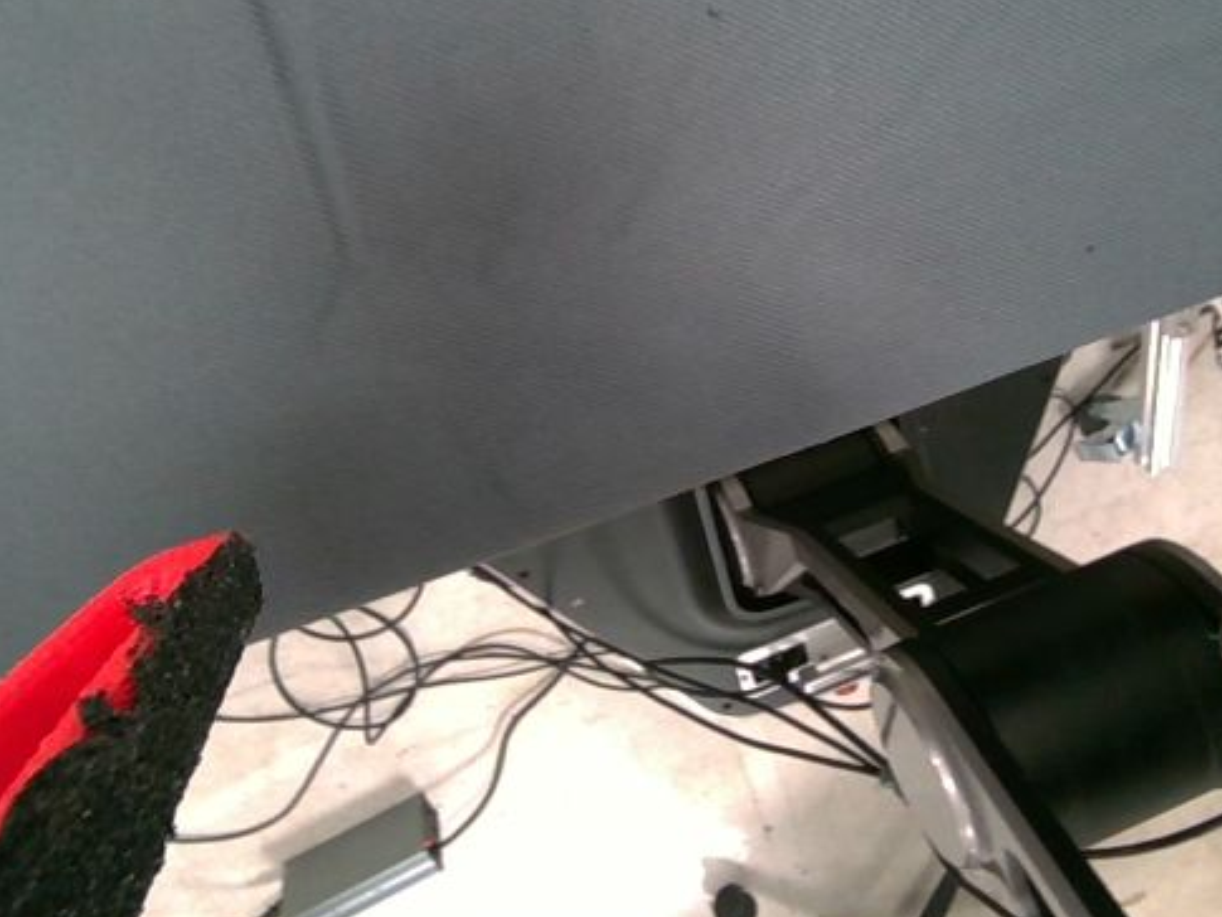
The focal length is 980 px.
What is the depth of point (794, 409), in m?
0.197
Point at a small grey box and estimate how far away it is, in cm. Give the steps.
Location: (343, 875)
Opposite edges: (280, 908), (437, 828)
Size in the image = sqrt((437 - 280)^2 + (908 - 828)^2) = 176 px
Real size ≈ 20.8 cm
Distance = focal length * real size / size in the image = 980 * 20.8 / 176 = 115.8 cm
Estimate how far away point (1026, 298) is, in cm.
20.1
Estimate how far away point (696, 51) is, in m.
0.165
